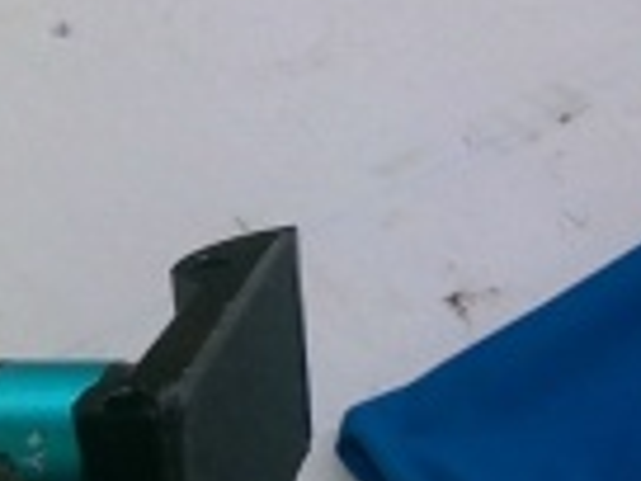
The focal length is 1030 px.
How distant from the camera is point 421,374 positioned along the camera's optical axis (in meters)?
0.224

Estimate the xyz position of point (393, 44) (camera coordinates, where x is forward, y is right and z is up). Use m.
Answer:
(0.312, 0.023, 0.059)

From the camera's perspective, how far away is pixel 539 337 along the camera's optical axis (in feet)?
0.725

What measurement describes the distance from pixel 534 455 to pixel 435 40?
15.2 centimetres

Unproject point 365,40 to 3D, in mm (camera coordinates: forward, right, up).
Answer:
(313, 15, 60)

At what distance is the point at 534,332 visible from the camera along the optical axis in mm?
222

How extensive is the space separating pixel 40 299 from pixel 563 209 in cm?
12.7

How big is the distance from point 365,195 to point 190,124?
0.054 metres

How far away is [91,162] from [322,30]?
8.3cm

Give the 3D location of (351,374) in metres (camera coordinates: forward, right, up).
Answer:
(0.225, 0.007, -0.029)

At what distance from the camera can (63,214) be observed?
0.870 ft

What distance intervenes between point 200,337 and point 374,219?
17.5cm

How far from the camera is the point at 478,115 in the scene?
0.286 m

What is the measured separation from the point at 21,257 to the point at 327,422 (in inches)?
3.45

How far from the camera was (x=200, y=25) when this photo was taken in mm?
321

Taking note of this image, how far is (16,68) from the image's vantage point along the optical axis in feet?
1.013

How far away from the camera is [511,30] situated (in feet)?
1.034

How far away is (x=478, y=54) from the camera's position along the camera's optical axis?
30.6 centimetres
